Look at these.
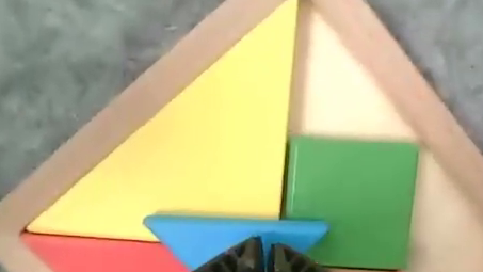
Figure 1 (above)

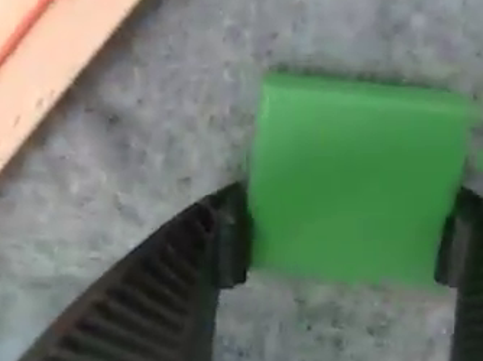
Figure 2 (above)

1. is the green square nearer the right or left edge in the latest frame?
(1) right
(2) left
(1)
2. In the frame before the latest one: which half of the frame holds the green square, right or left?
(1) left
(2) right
(2)
